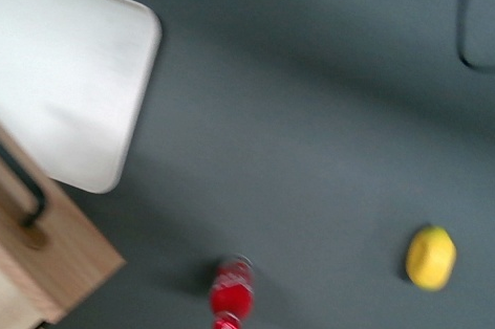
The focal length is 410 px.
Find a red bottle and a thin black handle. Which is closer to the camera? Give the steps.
Red bottle: pixel (232, 295), depth ≈ 47.8 cm
Thin black handle: pixel (28, 181), depth ≈ 31.5 cm
Comparison: 31.5 < 47.8
Answer: thin black handle
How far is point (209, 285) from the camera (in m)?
0.619
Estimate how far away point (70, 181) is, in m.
0.599
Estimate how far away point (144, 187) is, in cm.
59.4
